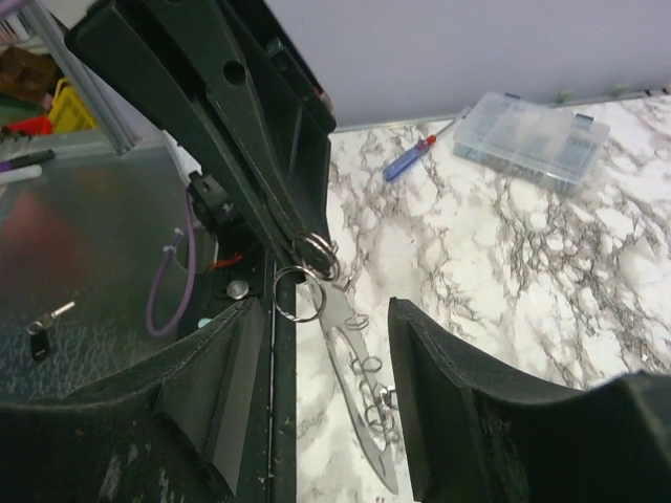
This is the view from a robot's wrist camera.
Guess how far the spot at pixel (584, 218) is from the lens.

58.0 centimetres.

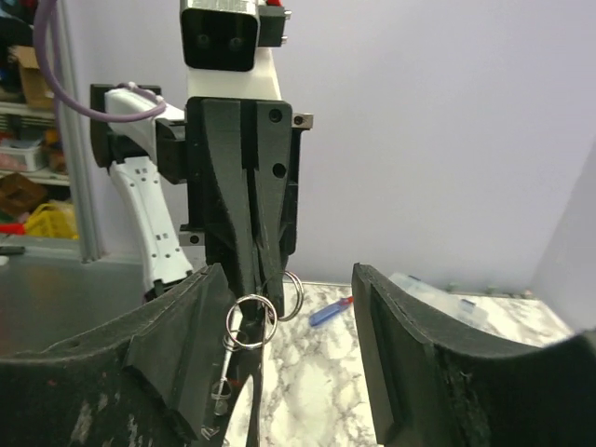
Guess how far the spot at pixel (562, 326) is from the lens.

77.3 centimetres.

